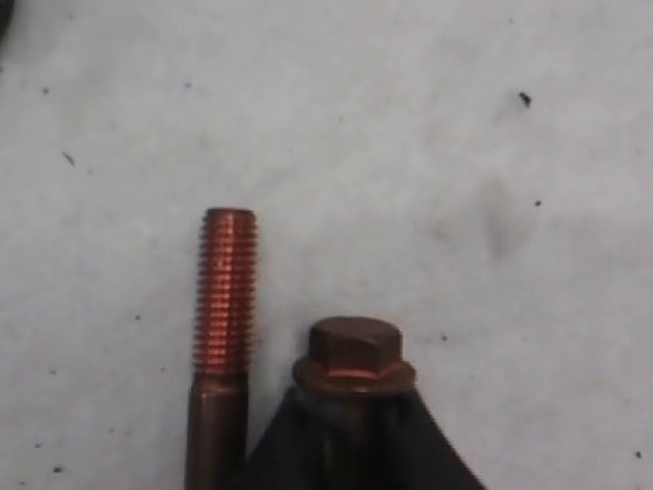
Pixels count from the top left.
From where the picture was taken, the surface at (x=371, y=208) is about 11.8 centimetres away.
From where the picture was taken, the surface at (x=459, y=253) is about 12.1 centimetres away.
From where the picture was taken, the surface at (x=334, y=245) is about 11.7 centimetres away.
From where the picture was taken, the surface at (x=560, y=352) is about 12.6 centimetres away.
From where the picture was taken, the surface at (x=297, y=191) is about 11.5 centimetres away.
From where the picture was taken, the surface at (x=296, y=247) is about 11.6 centimetres away.
